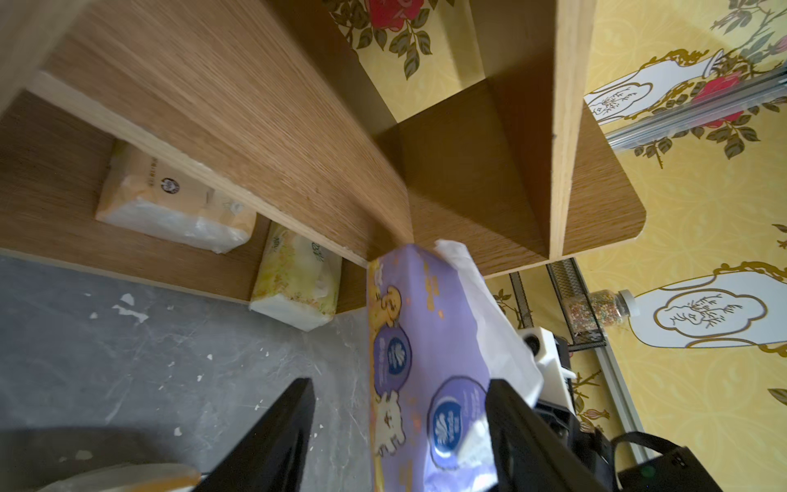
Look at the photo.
1. If the yellow-green pack seen at 298,281 were pushed farther away from the gripper in the camera view, which side of the gripper would it end up on, left or right?
left
2. If a divider were set up midway between the yellow-green pack seen at 298,281 and the tan pack seen at 170,200, which compartment would the yellow-green pack seen at 298,281 end up in, from the camera's view: right or left?
right
